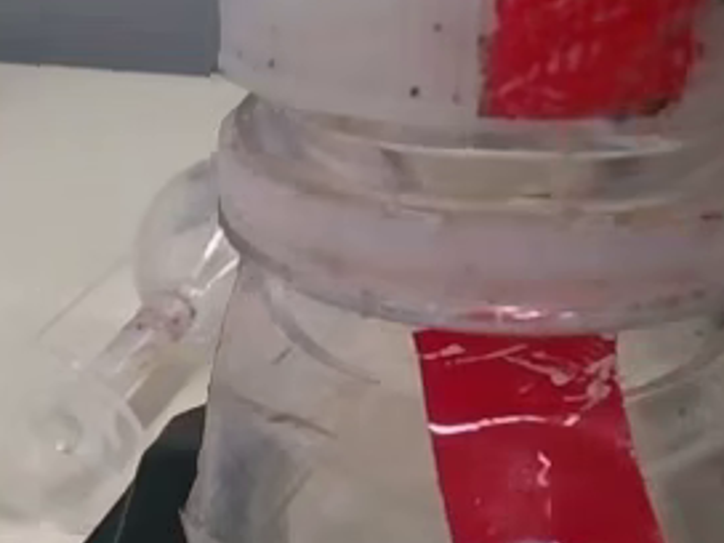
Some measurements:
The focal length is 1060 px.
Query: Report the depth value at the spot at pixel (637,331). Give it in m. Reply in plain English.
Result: That's 0.060 m.
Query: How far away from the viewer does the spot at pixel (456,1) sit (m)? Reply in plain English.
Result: It's 0.056 m away.
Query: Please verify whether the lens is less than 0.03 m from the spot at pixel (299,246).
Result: no
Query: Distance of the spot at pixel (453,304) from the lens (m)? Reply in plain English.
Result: It's 0.059 m away.
